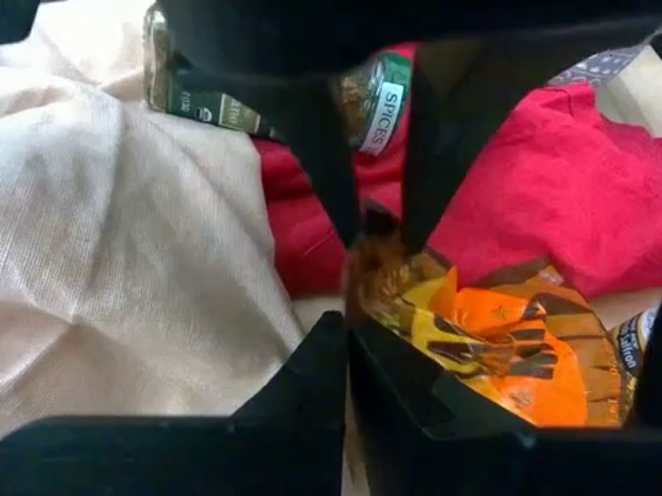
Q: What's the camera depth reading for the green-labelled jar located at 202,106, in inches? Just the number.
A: 7.2
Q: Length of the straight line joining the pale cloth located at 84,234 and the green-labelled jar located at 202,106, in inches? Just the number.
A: 3.7
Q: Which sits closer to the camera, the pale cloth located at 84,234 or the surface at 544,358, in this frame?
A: pale cloth located at 84,234
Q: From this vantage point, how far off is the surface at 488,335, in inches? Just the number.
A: 5.6
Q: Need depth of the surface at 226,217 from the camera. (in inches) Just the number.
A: 5.4
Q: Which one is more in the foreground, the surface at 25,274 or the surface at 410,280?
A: surface at 25,274
